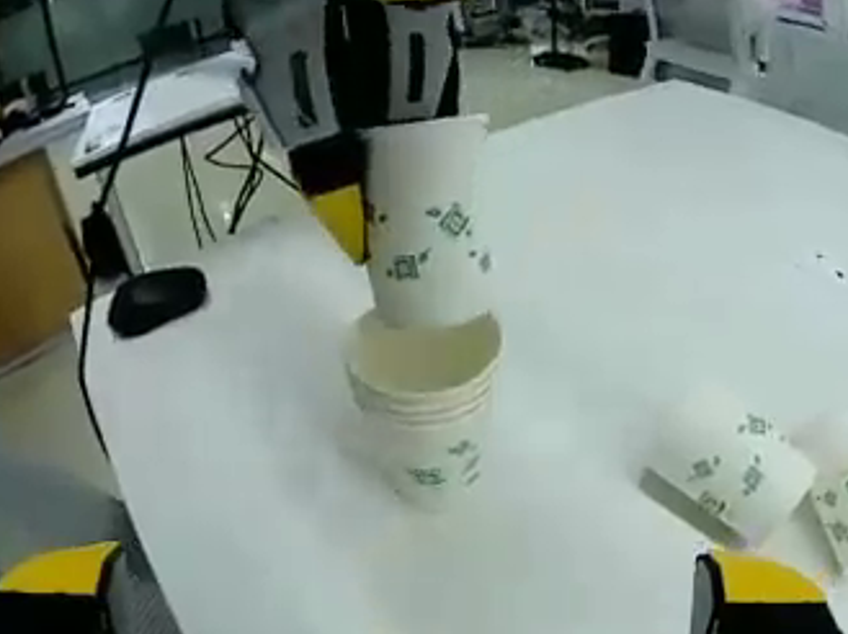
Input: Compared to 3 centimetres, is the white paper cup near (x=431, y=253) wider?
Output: Yes.
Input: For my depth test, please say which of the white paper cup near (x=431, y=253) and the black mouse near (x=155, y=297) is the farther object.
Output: black mouse
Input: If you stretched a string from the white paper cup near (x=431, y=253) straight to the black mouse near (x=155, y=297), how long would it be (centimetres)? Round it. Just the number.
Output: 33
